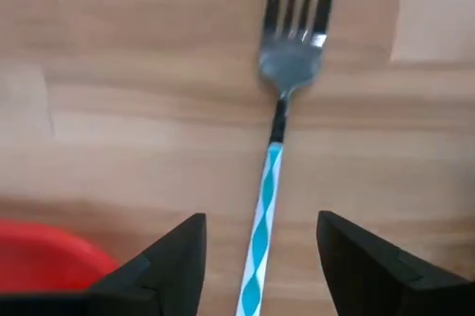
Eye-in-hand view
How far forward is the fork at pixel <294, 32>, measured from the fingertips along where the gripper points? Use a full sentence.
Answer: Along where the gripper points, the separation between its tips and the fork at pixel <294, 32> is 5.6 centimetres.
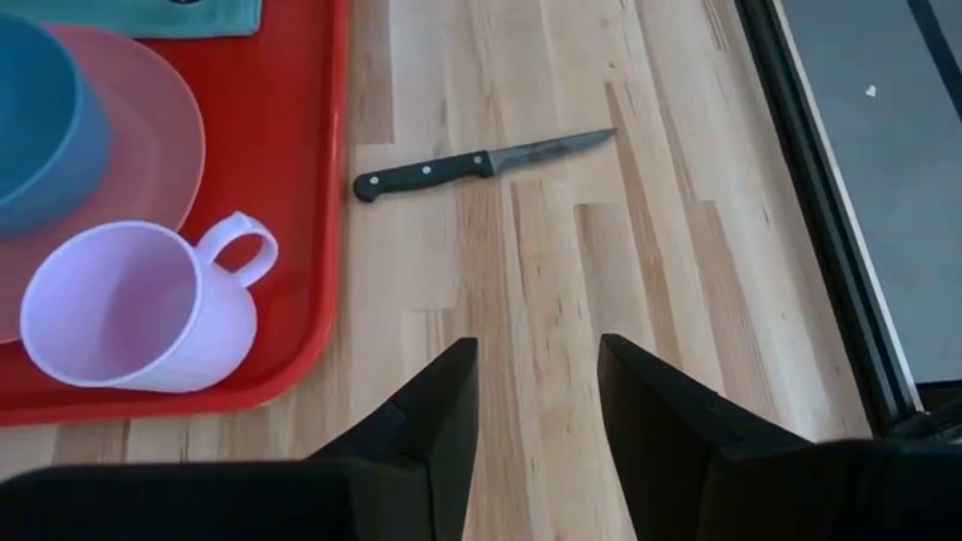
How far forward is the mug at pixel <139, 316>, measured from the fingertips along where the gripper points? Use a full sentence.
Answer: Along where the gripper points, the separation between its tips and the mug at pixel <139, 316> is 17.8 centimetres.
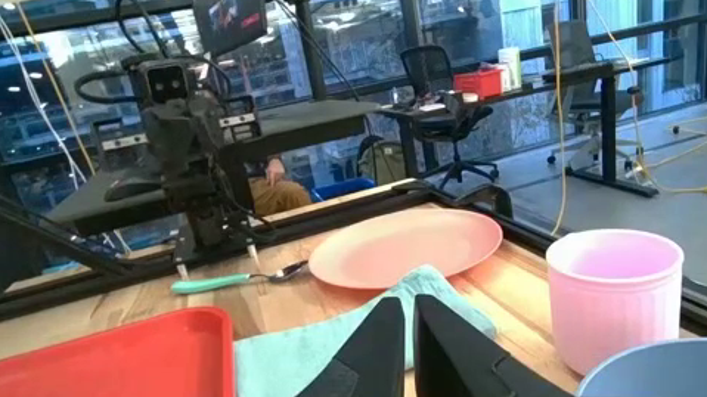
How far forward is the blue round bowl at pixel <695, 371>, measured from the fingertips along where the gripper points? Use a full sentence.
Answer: Along where the gripper points, the separation between its tips and the blue round bowl at pixel <695, 371> is 12.2 centimetres.
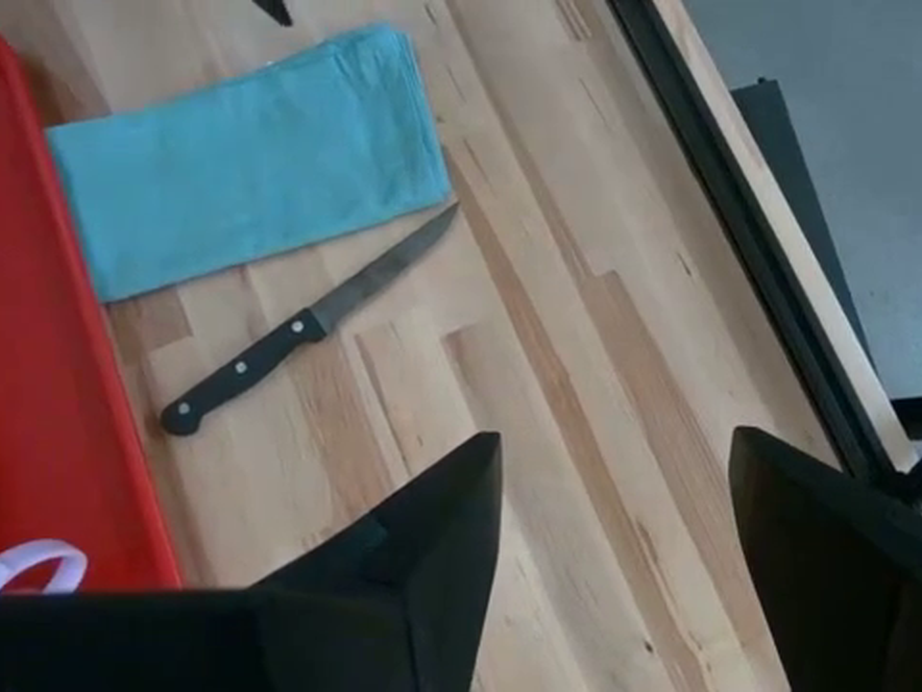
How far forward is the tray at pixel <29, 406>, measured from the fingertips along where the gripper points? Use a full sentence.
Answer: Along where the gripper points, the separation between its tips and the tray at pixel <29, 406> is 23.0 centimetres.
